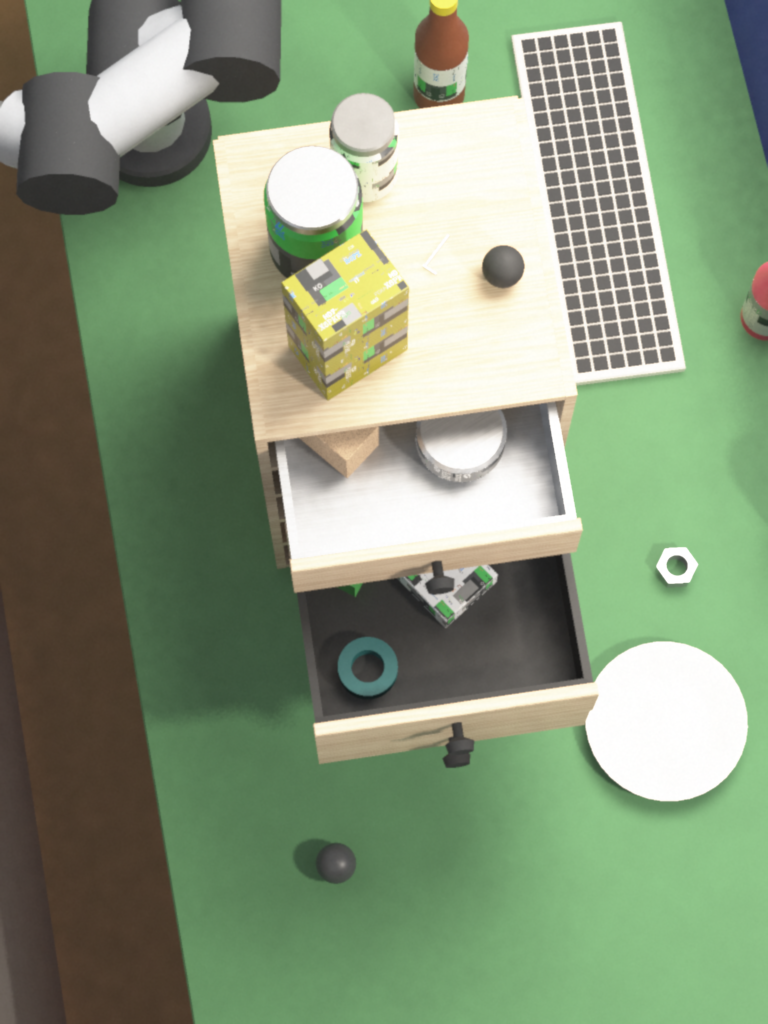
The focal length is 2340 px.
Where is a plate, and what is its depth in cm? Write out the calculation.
Pixel: (667, 721)
Edge pixels: (649, 797), (687, 645)
Apparent span = sqrt((687 - 649)^2 + (797 - 645)^2) = 157 px
True span: about 16.9 cm
Depth = focal length * true span / apparent span = 2340 * 16.9 / 157 = 251.9 cm
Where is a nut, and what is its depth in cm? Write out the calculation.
Pixel: (683, 558)
Edge pixels: (666, 587), (685, 548)
Apparent span = sqrt((685 - 666)^2 + (587 - 548)^2) = 43 px
True span: about 4.9 cm
Depth = focal length * true span / apparent span = 2340 * 4.9 / 43 = 266.7 cm
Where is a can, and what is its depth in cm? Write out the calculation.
Pixel: (462, 444)
Edge pixels: (419, 454), (505, 442)
Apparent span = sqrt((505 - 419)^2 + (454 - 442)^2) = 87 px
True span: about 8.1 cm
Depth = focal length * true span / apparent span = 2340 * 8.1 / 87 = 217.9 cm
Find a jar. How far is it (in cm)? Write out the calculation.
Pixel: (310, 206)
Edge pixels: (278, 160), (334, 248)
Apparent span = sqrt((334 - 278)^2 + (248 - 160)^2) = 104 px
True span: about 9.1 cm
Depth = focal length * true span / apparent span = 2340 * 9.1 / 104 = 204.8 cm
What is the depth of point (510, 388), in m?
2.146
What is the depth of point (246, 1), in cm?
243.2
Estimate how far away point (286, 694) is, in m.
2.528
